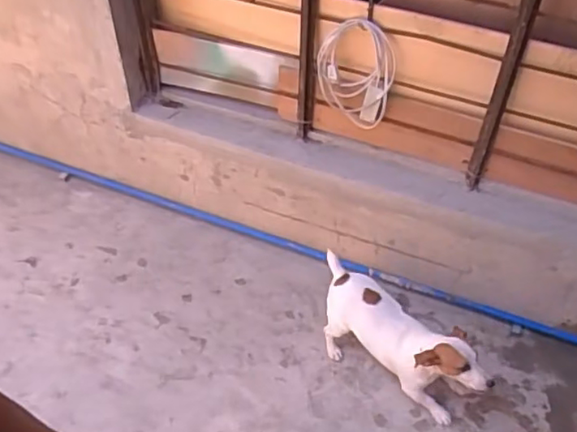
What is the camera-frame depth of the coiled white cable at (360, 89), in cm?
161.8
